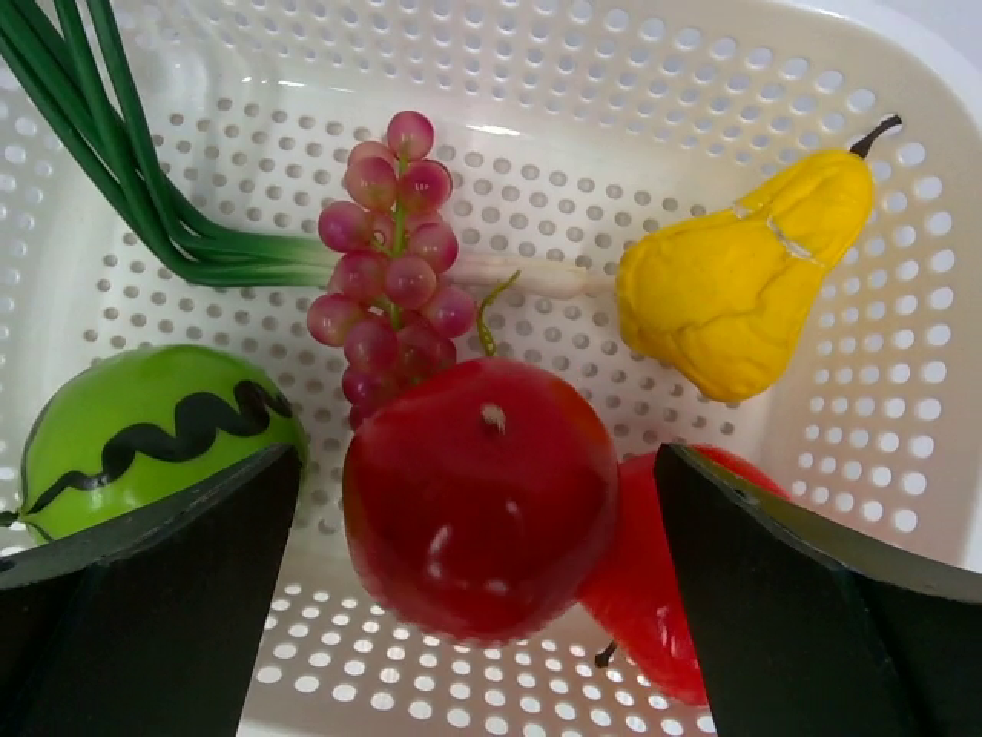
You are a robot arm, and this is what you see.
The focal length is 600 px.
The estimated width of the red fruit at (x=482, y=475) is 7.3 cm.
The depth of the red fruit at (x=482, y=475) is 14.0 cm.
